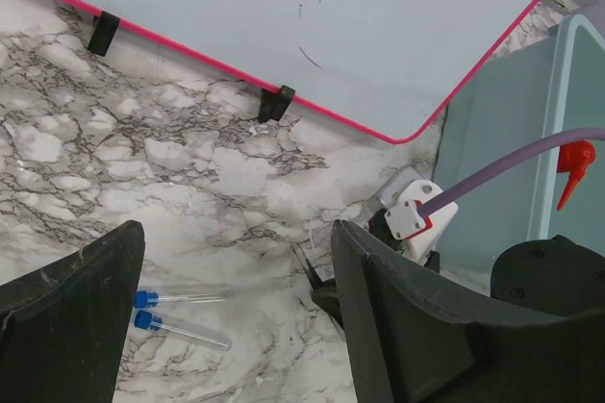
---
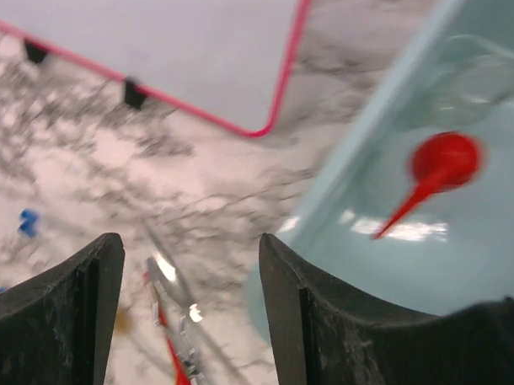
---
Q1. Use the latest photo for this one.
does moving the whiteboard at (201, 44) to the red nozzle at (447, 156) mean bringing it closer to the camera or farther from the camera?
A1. closer

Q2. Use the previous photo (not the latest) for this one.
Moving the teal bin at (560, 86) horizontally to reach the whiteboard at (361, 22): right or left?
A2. left

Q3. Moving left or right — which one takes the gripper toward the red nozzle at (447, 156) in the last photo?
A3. right

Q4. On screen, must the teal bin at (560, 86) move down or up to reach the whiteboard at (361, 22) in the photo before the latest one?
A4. up

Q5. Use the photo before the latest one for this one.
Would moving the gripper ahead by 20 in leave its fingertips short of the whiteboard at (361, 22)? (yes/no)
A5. no

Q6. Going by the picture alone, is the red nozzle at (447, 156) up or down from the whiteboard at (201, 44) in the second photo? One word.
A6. down

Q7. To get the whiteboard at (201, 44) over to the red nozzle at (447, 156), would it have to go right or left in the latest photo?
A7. right

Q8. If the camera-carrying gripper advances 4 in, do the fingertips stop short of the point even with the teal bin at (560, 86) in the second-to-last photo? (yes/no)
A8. yes

